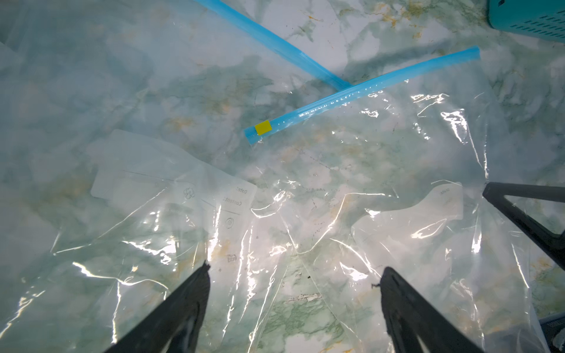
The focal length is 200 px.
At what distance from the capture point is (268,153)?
0.207m

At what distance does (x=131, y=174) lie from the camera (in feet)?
0.590

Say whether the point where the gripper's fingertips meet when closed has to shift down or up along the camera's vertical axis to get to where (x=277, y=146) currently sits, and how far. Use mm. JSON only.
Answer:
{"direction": "up", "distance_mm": 70}

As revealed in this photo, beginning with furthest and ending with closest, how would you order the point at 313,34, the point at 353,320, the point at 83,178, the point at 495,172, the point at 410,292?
1. the point at 495,172
2. the point at 353,320
3. the point at 313,34
4. the point at 83,178
5. the point at 410,292

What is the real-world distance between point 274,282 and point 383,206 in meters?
0.151

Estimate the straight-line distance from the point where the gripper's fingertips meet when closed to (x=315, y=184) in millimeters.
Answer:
130

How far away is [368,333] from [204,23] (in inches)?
14.60

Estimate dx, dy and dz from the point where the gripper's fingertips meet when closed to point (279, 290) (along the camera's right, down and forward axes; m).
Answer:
(-0.014, 0.077, 0.120)

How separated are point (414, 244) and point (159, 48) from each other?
0.346 meters

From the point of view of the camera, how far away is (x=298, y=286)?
220 mm

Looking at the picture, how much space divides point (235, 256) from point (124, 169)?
0.424 ft

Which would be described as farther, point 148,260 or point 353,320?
point 353,320

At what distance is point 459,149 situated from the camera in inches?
10.26

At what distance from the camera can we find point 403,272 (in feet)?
0.816

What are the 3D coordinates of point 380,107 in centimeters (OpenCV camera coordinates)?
(10.4, -6.4, 23.3)

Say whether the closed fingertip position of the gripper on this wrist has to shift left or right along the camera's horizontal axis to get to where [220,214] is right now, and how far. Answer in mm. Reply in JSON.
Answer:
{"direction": "left", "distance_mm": 72}

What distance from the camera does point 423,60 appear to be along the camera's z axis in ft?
0.799

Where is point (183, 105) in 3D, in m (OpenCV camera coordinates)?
(-0.103, -0.054, 0.188)

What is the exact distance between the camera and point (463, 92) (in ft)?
0.850

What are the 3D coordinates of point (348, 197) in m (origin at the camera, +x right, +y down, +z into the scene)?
(0.066, 0.034, 0.228)

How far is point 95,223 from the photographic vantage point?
0.175 metres

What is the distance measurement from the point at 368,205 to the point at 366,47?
0.171 meters

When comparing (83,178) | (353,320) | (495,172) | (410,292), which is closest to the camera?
(410,292)

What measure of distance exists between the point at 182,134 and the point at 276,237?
0.445ft

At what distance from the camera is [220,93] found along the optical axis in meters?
0.194

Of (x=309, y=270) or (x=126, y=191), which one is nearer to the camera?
(x=126, y=191)

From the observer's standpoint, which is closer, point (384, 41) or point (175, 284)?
point (175, 284)
